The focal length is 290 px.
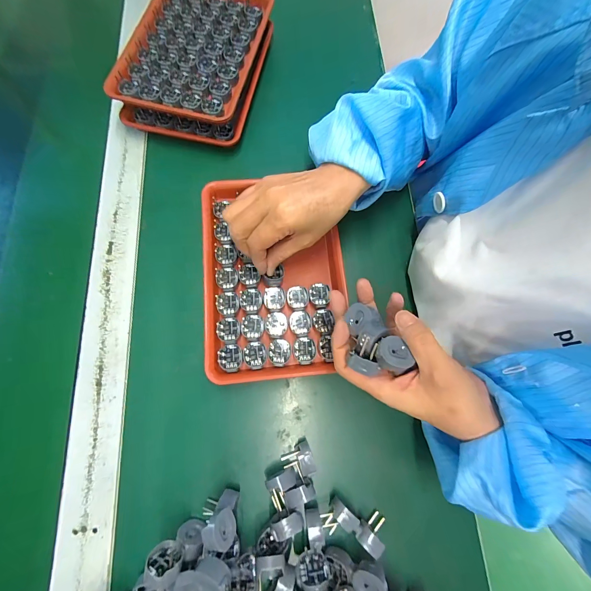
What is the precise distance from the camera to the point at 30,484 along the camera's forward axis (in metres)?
0.365

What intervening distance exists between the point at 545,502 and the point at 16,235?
0.690 m

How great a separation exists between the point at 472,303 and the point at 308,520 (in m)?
0.246

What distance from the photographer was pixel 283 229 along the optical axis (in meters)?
0.267

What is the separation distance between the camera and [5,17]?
0.588 metres

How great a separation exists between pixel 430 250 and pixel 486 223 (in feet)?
0.179

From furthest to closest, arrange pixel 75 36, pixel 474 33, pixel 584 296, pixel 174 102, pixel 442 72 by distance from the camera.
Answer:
pixel 75 36 > pixel 174 102 > pixel 442 72 > pixel 474 33 > pixel 584 296

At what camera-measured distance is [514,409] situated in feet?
0.750

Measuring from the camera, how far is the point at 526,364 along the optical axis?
22.4cm

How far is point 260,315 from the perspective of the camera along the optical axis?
0.325 metres

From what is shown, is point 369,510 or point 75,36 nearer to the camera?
point 369,510

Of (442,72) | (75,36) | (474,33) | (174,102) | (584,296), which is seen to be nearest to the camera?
(584,296)

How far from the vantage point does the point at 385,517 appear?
0.922 ft

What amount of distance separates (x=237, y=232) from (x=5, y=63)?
85.2 centimetres

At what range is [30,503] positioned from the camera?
353 mm

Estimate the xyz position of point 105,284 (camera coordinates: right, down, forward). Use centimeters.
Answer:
(-21.8, -1.3, 33.6)

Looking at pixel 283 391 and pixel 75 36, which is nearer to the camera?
pixel 283 391

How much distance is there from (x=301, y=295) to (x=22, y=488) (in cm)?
41.5

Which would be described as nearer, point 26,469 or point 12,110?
point 26,469

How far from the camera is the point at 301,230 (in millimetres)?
279

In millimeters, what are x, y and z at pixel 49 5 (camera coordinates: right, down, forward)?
(-484, -569, 574)

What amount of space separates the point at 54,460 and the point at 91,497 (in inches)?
7.00

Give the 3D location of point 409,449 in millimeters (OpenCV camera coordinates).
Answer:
(121, 164, 311)
